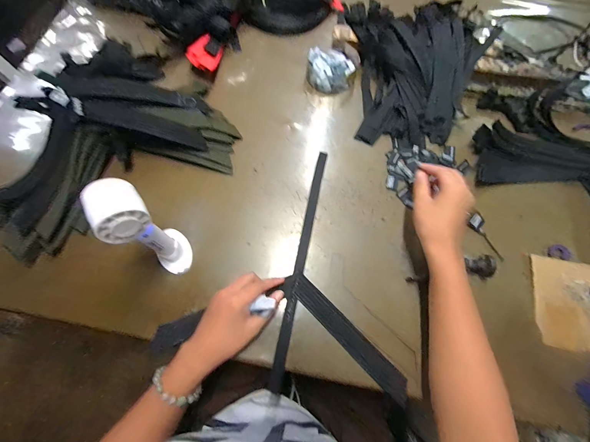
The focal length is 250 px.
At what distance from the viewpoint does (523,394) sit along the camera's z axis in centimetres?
36.0

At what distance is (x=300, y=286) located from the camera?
375 millimetres

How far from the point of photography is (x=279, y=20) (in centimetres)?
54.9

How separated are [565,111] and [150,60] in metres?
0.819

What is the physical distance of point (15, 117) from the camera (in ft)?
1.615

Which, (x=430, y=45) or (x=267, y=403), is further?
(x=430, y=45)

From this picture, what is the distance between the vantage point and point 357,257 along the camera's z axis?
1.297 feet

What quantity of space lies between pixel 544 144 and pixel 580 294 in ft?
0.873

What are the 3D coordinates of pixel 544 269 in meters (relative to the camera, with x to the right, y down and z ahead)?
(0.379, 0.073, 0.385)

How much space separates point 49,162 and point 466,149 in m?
0.696

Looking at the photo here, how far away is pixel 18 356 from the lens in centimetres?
35.4

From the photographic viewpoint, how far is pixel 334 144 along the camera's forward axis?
1.504ft

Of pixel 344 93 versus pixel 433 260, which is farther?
pixel 344 93

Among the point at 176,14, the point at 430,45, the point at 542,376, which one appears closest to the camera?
the point at 542,376

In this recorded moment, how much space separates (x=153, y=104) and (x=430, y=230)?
45.7 centimetres

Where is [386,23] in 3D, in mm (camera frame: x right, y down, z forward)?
(177, -381, 488)

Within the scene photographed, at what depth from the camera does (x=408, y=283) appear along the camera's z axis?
379 mm

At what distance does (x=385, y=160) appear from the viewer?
0.452m

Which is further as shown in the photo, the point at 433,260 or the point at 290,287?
the point at 290,287

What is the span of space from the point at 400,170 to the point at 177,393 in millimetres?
456

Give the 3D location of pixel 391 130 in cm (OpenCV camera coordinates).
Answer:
(17.8, -16.6, 46.5)

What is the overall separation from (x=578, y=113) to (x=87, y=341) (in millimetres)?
966

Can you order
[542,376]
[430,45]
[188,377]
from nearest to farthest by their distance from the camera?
[188,377] → [542,376] → [430,45]
